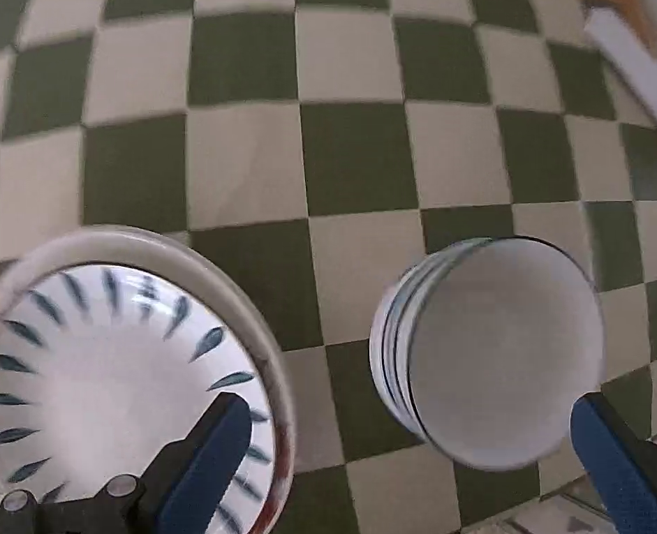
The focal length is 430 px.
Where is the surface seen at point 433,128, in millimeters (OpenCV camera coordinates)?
(78, -107, 310)

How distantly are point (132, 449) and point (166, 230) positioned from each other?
14.3 cm

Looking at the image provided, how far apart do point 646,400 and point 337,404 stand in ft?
1.056

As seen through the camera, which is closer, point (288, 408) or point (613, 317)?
point (288, 408)

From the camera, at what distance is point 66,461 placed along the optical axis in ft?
0.711

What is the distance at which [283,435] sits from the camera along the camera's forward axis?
23.0cm

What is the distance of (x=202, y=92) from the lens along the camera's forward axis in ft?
0.929

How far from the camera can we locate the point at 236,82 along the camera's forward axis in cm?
28.8

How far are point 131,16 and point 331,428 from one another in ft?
1.150

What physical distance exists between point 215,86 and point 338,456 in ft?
0.903

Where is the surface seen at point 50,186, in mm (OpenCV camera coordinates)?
(-205, -58, 260)

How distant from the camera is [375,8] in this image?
1.018 ft

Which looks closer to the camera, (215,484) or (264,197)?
(215,484)

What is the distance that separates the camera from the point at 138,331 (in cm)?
24.2

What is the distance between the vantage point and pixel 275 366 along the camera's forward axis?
23.3 centimetres

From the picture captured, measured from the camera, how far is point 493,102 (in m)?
0.322

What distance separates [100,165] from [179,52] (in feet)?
0.332

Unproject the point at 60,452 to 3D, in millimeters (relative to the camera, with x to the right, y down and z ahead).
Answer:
(-178, 114, 217)

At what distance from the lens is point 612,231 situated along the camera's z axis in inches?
13.20

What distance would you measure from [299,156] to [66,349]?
0.662 ft

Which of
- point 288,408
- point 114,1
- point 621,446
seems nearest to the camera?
point 621,446

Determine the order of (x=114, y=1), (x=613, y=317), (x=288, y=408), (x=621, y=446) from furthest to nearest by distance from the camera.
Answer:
(x=613, y=317) → (x=114, y=1) → (x=288, y=408) → (x=621, y=446)

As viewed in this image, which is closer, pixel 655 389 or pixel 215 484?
pixel 215 484
